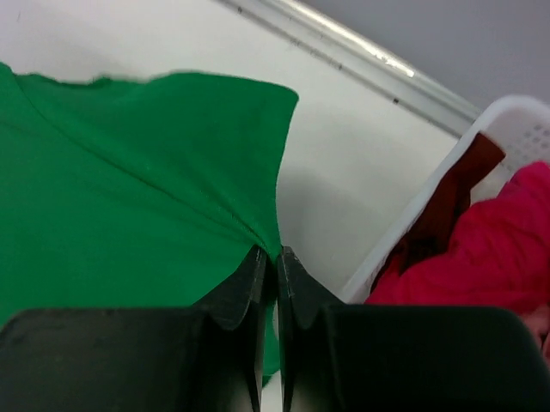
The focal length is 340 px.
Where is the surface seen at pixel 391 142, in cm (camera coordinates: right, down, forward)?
(16.2, -8.4, 45.9)

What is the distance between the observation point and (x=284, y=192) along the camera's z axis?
45.9cm

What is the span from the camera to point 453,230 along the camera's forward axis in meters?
0.361

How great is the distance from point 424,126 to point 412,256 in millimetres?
197

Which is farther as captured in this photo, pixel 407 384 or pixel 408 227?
pixel 408 227

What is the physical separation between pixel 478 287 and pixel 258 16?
46.9 cm

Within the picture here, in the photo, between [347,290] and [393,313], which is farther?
[347,290]

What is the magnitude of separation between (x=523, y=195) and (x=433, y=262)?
0.385 feet

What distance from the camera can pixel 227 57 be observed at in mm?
503

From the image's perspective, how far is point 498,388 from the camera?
0.029m

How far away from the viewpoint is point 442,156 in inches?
17.70

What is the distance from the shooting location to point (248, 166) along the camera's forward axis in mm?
187

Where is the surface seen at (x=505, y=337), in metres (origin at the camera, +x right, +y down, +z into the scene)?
(0.022, 0.013, 0.031)

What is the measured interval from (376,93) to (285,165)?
0.164m

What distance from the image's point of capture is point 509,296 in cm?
32.8

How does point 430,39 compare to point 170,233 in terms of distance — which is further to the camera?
point 430,39

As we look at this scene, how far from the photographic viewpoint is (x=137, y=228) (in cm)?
20.9

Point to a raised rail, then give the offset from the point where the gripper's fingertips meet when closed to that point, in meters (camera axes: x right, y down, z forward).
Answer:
(361,51), offset (0.128, -0.240, 0.334)
